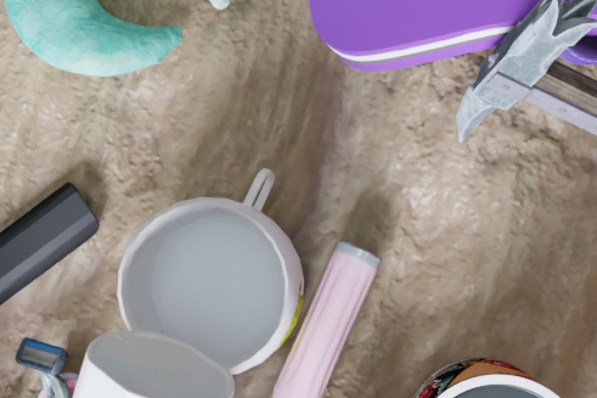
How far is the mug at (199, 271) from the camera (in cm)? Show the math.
Edges: (260, 170), (259, 365)
Physical size ≈ 10.3 cm
Size in pixels = √((260 − 259)² + (365 − 170)²) = 195 px
Focal length ≈ 1120 px
Distance = focal length × physical size / size in pixels = 1120 × 10.3 / 195 = 59.2 cm
